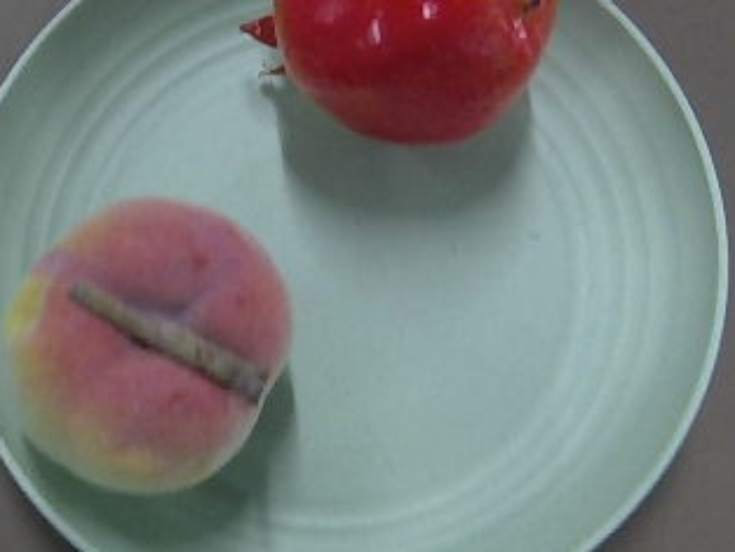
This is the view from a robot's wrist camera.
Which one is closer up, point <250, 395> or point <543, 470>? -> Point <250, 395>
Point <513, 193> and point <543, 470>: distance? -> 3.4in
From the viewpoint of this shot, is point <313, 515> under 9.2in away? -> No
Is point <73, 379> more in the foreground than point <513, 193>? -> Yes
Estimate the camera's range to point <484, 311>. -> 13.6in
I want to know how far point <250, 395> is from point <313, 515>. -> 2.6in
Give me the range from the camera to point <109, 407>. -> 10.5in
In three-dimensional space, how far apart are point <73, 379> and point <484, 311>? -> 5.3in
